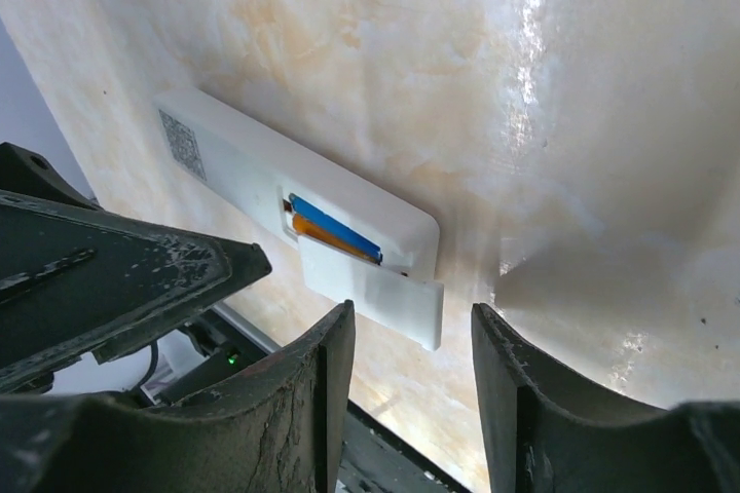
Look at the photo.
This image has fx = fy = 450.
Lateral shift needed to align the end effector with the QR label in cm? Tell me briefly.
Close to 10.3 centimeters left.

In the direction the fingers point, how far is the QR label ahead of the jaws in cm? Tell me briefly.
8.3 centimeters ahead.

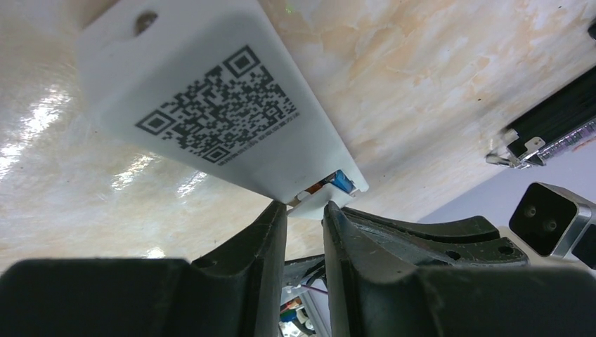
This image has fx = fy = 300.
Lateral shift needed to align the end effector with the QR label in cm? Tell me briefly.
Close to 1.5 centimeters left.

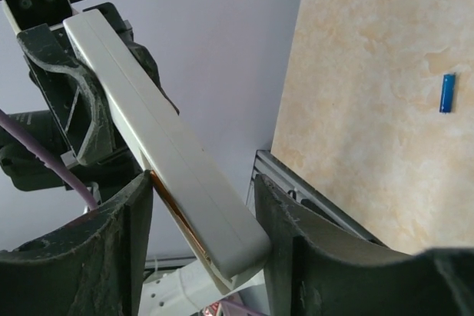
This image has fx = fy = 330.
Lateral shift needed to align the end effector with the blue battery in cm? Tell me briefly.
Close to 26.7 centimeters right.

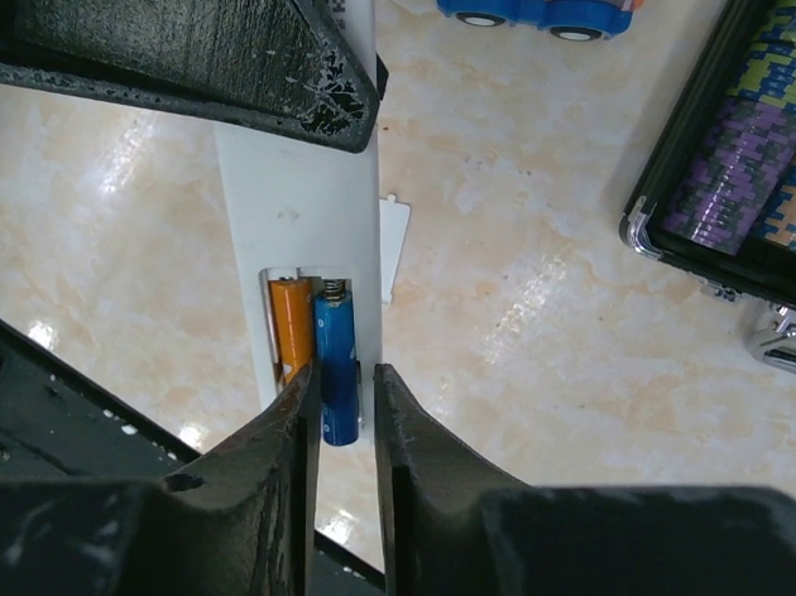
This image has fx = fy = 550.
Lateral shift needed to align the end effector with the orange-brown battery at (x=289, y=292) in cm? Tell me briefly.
Close to 1.4 centimeters left.

